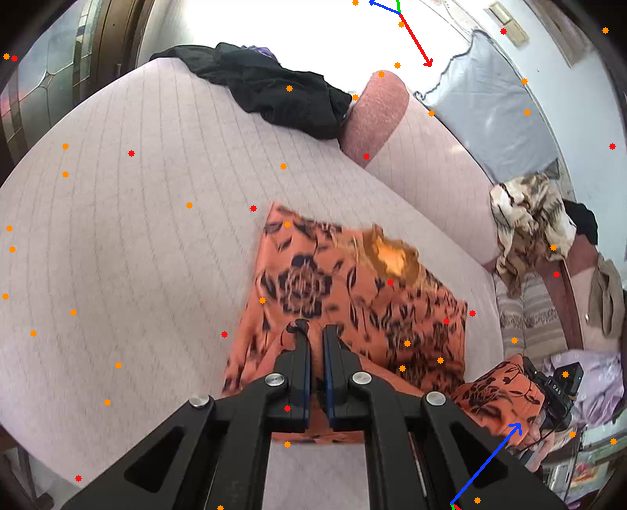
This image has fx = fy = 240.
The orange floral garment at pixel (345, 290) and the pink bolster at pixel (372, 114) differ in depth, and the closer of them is the orange floral garment.
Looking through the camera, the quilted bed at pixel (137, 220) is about 175 mm away.
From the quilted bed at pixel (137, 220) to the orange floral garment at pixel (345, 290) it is 216 mm.
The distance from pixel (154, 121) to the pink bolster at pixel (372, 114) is 440 mm.
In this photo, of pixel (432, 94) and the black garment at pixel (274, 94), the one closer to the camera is the black garment at pixel (274, 94).
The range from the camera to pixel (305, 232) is 249 mm.
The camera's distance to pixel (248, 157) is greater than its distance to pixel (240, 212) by 40 mm.
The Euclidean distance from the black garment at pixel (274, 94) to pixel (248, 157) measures 166 mm.
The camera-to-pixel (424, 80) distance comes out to 480 mm.
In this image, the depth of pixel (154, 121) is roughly 220 mm.
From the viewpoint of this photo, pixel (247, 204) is 253 mm away.
